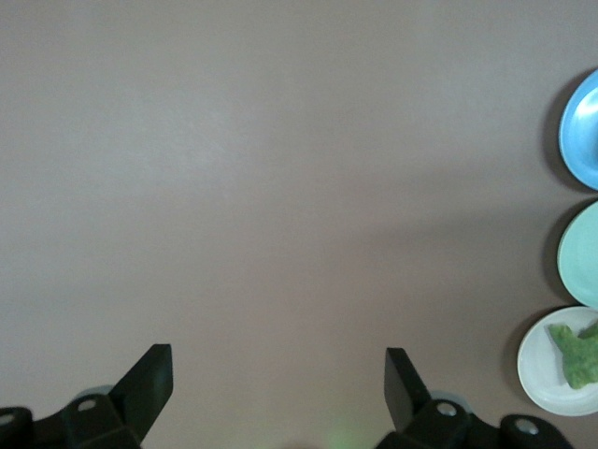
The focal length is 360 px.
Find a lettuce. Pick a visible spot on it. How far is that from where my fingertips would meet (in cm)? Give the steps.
Where the fingertips would meet: pixel (279, 365), depth ≈ 16.4 cm
Lettuce: pixel (577, 358), depth ≈ 60.5 cm
Ahead = object depth - fingertip depth = 60.5 - 16.4 = 44.1 cm
Right of the fingertips ≈ 47.5 cm
Down from the fingertips ≈ 15.7 cm
Distance = √(ahead² + right² + down²) = √(44.1² + 47.5² + 15.7²) = 66.7 cm
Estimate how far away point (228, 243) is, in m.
0.612
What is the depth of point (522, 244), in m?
0.606
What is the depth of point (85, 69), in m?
0.561
